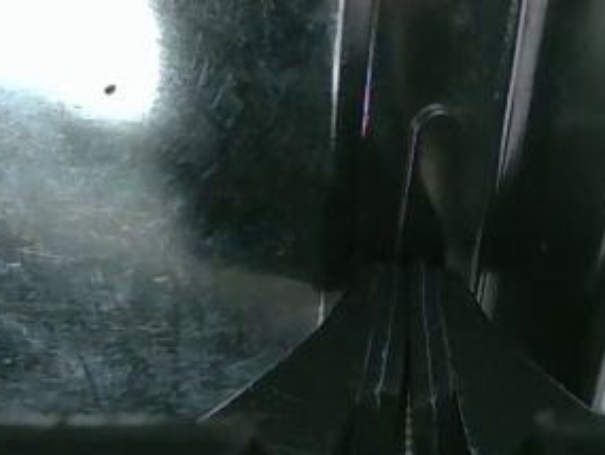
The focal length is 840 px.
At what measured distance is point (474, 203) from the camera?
14.3 cm

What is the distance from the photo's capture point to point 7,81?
0.129 metres

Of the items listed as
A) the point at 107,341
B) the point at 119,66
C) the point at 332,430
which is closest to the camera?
the point at 332,430

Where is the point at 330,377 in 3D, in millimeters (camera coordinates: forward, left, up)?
(91, -3, -16)

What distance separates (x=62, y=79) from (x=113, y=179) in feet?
0.060

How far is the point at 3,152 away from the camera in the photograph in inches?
5.32

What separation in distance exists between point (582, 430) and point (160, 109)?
0.359 feet

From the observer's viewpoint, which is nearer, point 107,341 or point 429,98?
point 429,98

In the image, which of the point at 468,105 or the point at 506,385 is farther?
the point at 468,105

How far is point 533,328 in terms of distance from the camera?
0.447 ft

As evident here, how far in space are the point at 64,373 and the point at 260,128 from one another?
0.060m

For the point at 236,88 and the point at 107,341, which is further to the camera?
the point at 107,341

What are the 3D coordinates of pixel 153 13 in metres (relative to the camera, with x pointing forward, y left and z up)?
(0.124, 0.021, 0.031)

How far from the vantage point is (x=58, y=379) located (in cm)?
16.0

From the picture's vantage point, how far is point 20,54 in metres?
0.127

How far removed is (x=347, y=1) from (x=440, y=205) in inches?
1.56

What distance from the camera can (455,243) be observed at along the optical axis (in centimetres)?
14.7

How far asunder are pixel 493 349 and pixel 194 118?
0.203 ft

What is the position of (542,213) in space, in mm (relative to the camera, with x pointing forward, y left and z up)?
(132, -39, 2)

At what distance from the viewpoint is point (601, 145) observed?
0.116 meters

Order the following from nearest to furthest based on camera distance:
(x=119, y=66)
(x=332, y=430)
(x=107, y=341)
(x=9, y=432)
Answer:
(x=9, y=432) → (x=332, y=430) → (x=119, y=66) → (x=107, y=341)

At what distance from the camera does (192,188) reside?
0.140 m

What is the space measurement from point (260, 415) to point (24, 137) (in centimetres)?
7.3
